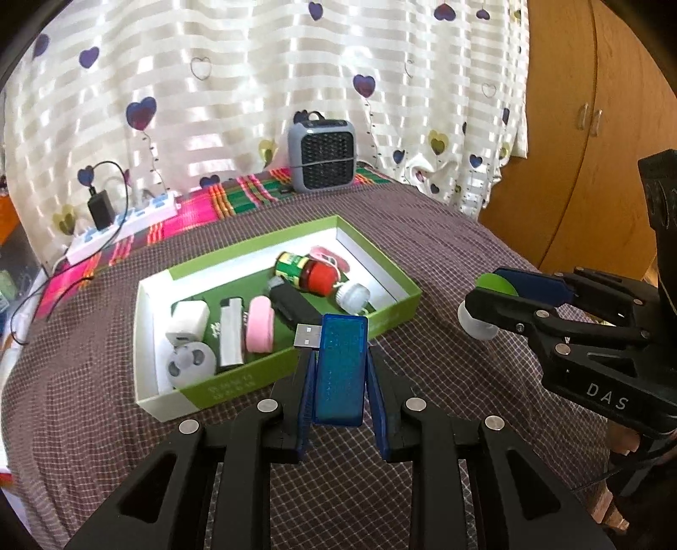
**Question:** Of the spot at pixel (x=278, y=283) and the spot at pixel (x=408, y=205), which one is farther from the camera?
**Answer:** the spot at pixel (x=408, y=205)

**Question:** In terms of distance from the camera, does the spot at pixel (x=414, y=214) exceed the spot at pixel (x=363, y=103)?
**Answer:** no

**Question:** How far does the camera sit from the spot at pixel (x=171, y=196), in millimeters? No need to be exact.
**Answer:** ~400 mm

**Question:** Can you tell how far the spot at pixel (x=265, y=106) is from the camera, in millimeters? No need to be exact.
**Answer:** ~424 mm

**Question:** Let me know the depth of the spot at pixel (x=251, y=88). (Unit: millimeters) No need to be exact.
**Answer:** ~385 mm

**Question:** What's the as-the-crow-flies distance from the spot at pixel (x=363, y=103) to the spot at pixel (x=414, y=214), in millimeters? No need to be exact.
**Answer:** ~355 mm

